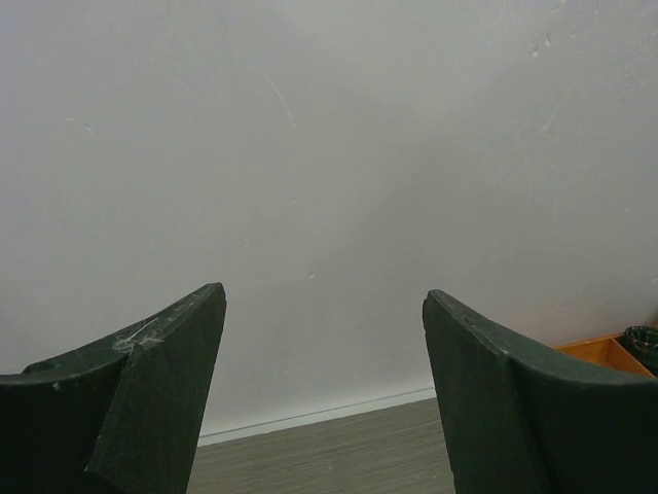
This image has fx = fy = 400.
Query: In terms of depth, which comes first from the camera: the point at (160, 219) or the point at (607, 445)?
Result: The point at (607, 445)
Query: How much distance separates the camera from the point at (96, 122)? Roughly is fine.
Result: 366 mm
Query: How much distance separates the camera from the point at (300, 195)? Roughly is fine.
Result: 434 mm
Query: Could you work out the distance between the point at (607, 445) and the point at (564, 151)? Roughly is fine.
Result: 490 mm
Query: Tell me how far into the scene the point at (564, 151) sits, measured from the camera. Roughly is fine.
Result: 463 mm
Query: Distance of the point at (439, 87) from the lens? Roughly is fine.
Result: 404 mm
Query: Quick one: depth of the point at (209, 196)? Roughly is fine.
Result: 417 mm
